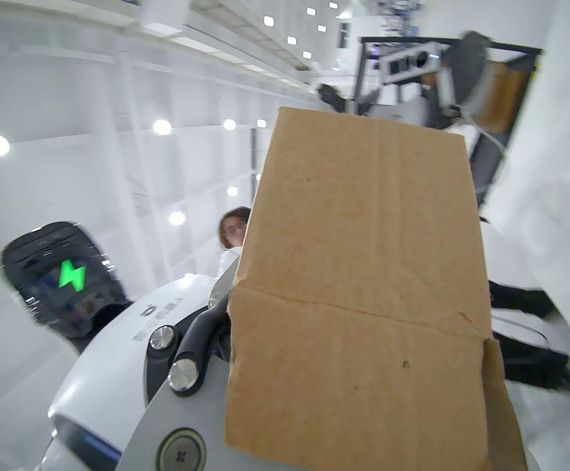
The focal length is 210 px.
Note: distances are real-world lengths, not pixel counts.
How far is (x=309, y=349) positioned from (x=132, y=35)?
325.5cm

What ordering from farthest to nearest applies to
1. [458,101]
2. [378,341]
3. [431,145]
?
[458,101]
[431,145]
[378,341]

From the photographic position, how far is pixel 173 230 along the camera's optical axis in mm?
3112

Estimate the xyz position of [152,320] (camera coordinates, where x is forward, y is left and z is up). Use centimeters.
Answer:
(26.5, 14.8, -11.7)

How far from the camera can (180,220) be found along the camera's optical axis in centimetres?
317.0

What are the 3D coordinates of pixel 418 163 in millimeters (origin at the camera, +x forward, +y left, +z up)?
(68, -48, 21)

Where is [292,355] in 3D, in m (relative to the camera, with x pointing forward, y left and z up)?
(0.051, -0.005, -0.031)

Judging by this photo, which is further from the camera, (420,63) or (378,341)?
(420,63)

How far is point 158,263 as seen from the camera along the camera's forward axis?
2.941 m

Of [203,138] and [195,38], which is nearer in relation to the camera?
[195,38]

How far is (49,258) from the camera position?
1.145 ft

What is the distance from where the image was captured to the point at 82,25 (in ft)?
5.905

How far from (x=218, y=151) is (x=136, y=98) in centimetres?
138.0

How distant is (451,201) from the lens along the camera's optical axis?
0.062m

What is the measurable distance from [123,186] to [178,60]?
1811 millimetres

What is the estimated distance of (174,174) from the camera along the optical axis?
297.0 centimetres

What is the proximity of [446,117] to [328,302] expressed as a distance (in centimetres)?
21.8

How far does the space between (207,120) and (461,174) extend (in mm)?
3775

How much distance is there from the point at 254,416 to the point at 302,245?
4.2 cm

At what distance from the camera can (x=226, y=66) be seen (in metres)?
3.301

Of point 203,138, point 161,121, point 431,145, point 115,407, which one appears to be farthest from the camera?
point 203,138

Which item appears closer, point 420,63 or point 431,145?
point 431,145

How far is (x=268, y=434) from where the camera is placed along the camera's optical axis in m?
0.046
